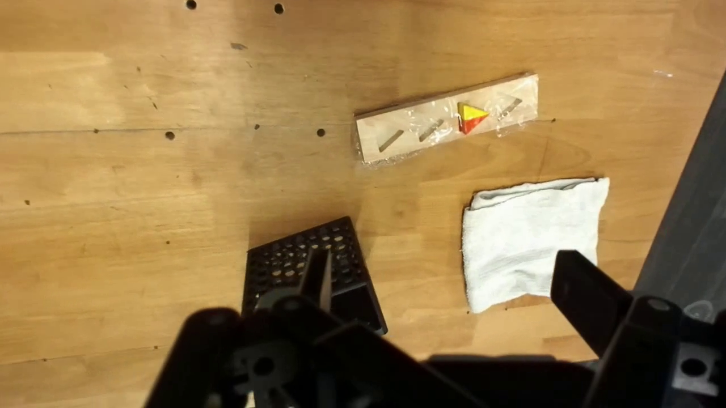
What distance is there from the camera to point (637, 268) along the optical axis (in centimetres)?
68.3

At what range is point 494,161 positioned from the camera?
534 mm

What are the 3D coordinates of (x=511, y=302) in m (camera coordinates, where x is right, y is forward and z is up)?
(0.234, 0.665, -0.154)

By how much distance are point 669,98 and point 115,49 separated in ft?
2.124

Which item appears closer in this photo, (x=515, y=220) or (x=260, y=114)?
(x=260, y=114)

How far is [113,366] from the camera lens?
565 mm

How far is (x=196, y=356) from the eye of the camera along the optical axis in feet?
0.305

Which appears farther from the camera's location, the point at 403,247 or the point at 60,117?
the point at 403,247

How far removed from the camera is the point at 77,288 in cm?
50.1

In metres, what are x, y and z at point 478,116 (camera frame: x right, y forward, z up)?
(0.127, 0.466, 0.101)

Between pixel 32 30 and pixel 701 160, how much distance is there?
7.394 feet

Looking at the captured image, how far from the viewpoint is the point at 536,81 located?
0.478m

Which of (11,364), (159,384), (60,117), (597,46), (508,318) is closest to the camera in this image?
(159,384)

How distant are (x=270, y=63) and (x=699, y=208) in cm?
223.2

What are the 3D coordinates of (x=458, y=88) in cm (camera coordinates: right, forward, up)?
(10.7, 47.7, 13.6)

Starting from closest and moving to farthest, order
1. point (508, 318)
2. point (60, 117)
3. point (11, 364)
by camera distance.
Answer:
point (60, 117), point (11, 364), point (508, 318)

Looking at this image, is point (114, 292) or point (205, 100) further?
point (114, 292)

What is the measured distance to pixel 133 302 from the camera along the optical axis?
1.721 feet

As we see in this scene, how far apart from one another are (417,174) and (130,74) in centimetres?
32.8

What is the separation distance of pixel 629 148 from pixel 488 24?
280 mm

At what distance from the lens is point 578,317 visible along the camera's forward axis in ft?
0.466

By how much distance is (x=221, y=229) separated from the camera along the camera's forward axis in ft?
1.647

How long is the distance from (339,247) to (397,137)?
142mm
